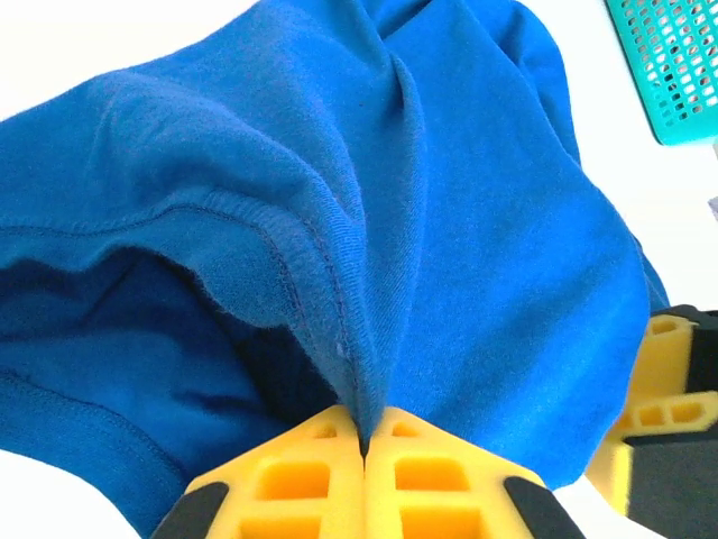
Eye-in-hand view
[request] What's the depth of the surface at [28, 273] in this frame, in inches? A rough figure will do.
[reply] Close to 6 inches.
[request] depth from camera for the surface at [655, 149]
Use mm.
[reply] It's roughly 462 millimeters from the lens.
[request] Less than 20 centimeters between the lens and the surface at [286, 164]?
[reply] Yes.
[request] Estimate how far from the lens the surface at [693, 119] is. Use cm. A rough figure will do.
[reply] Roughly 43 centimeters from the viewpoint.
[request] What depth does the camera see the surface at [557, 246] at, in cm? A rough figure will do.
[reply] Its depth is about 17 centimeters.
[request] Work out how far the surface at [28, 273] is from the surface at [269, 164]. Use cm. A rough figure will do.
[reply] It comes to 10 centimeters.
